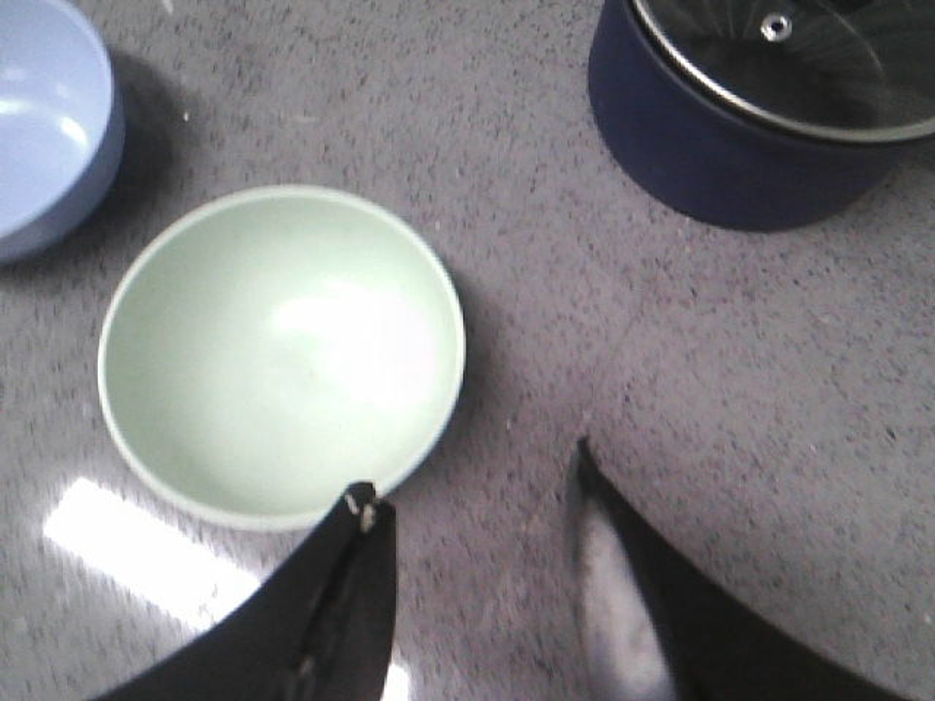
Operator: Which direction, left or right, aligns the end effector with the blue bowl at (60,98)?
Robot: The answer is left.
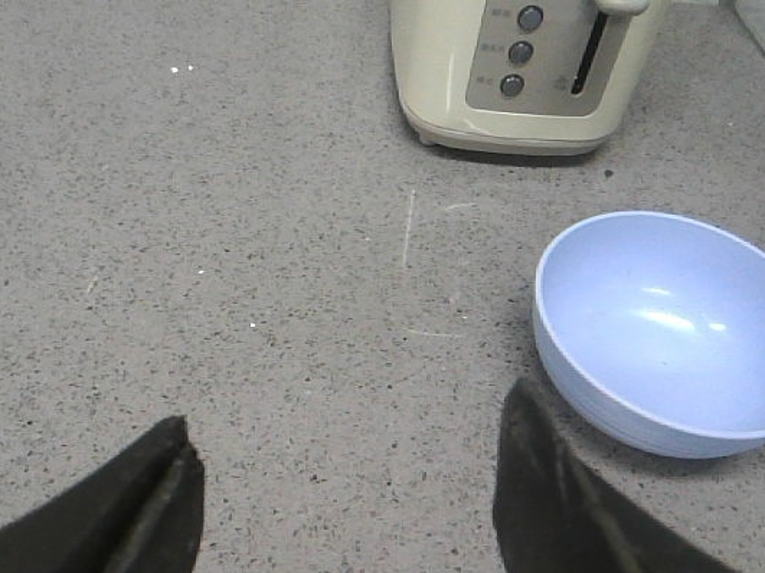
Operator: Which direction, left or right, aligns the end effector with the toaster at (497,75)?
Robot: The answer is right.
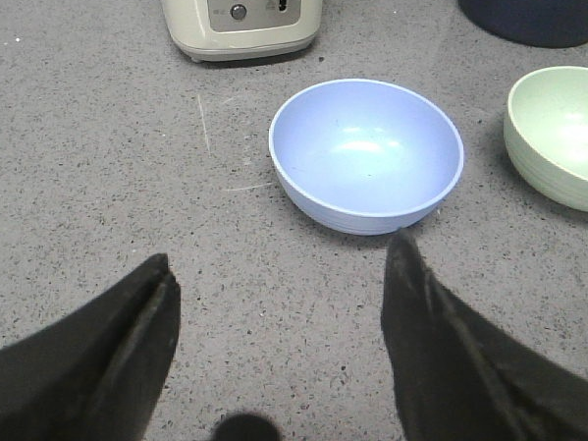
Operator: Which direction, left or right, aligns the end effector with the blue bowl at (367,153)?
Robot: The answer is right.
